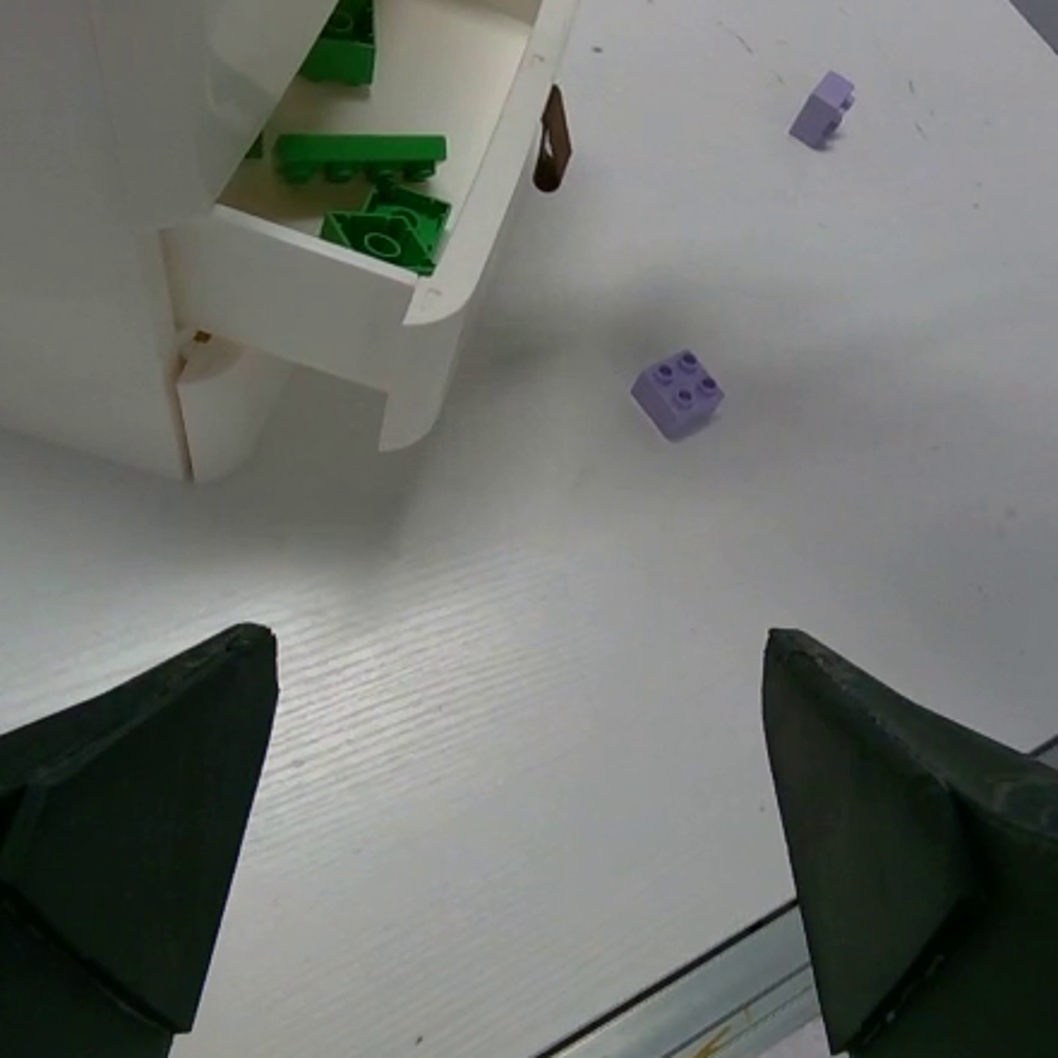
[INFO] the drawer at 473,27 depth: 443 mm
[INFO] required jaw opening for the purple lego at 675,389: 36 mm
